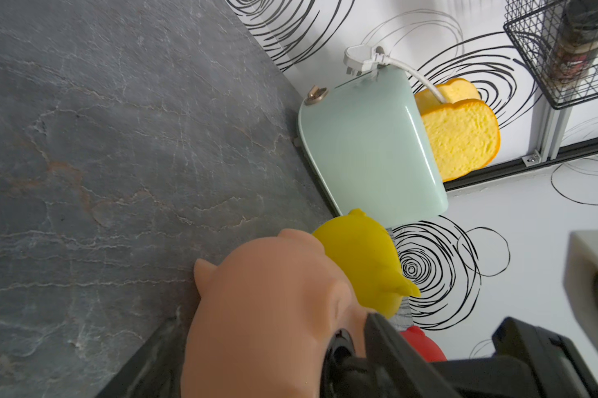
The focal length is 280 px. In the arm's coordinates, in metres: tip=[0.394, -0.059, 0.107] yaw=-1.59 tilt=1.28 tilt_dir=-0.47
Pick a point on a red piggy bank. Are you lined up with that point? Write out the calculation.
Red piggy bank: pixel (423, 342)
Spot straight below the gripper: (110, 332)
Error right in the image ≈ 0.400 m
Error up in the image ≈ 0.004 m
Image right, in the arm's axes = (cos(yaw), sin(yaw)) = (cos(-1.59), sin(-1.59)) = (-0.019, -1.000)
Image up, in the arm's axes = (-sin(yaw), cos(yaw)) = (1.000, -0.019)
Move = error right × image right + error up × image up = 0.400 × (-0.019, -1.000) + 0.004 × (1.000, -0.019) = (-0.004, -0.400) m
Target = tip + move = (0.394, -0.059) + (-0.004, -0.400) = (0.390, -0.459) m
Length of the move = √((-0.004)² + (-0.400)²) = 0.400 m
Lined up (within 0.02 m)? 0.400 ≥ 0.02, so no
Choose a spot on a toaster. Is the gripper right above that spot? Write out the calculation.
Toaster: pixel (363, 148)
Spot straight below the gripper: (110, 332)
Error right in the image ≈ 0.225 m
Error up in the image ≈ 0.207 m
Image right, in the arm's axes = (cos(yaw), sin(yaw)) = (cos(-1.59), sin(-1.59)) = (-0.019, -1.000)
Image up, in the arm's axes = (-sin(yaw), cos(yaw)) = (1.000, -0.019)
Move = error right × image right + error up × image up = 0.225 × (-0.019, -1.000) + 0.207 × (1.000, -0.019) = (0.203, -0.229) m
Target = tip + move = (0.394, -0.059) + (0.203, -0.229) = (0.597, -0.288) m
Length of the move = √(0.203² + (-0.229)²) = 0.306 m
Lined up (within 0.02 m)? 0.306 ≥ 0.02, so no
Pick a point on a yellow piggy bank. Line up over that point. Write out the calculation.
Yellow piggy bank: pixel (359, 253)
Spot straight below the gripper: (110, 332)
Error right in the image ≈ 0.195 m
Error up in the image ≈ 0.072 m
Image right, in the arm's axes = (cos(yaw), sin(yaw)) = (cos(-1.59), sin(-1.59)) = (-0.019, -1.000)
Image up, in the arm's axes = (-sin(yaw), cos(yaw)) = (1.000, -0.019)
Move = error right × image right + error up × image up = 0.195 × (-0.019, -1.000) + 0.072 × (1.000, -0.019) = (0.068, -0.196) m
Target = tip + move = (0.394, -0.059) + (0.068, -0.196) = (0.462, -0.255) m
Length of the move = √(0.068² + (-0.196)²) = 0.207 m
Lined up before moving (within 0.02 m)? 0.207 ≥ 0.02, so no
